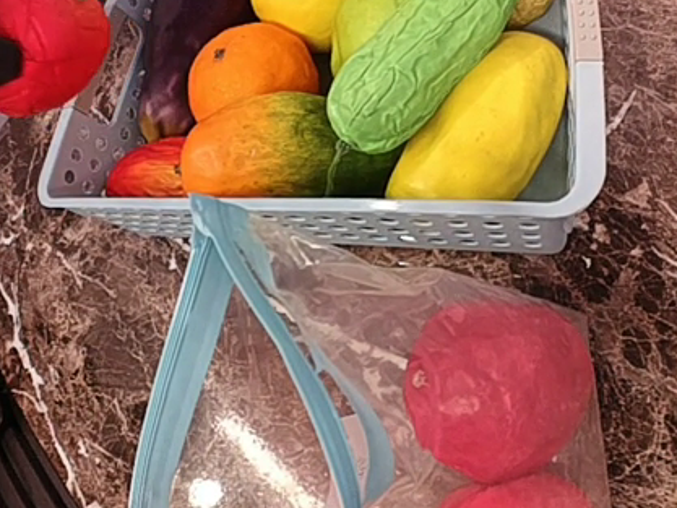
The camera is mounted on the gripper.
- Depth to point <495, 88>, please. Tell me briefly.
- About 0.230 m from the camera.
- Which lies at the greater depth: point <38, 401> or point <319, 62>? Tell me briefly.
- Point <38, 401> is deeper.
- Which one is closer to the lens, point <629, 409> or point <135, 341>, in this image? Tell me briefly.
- Going with point <629, 409>.
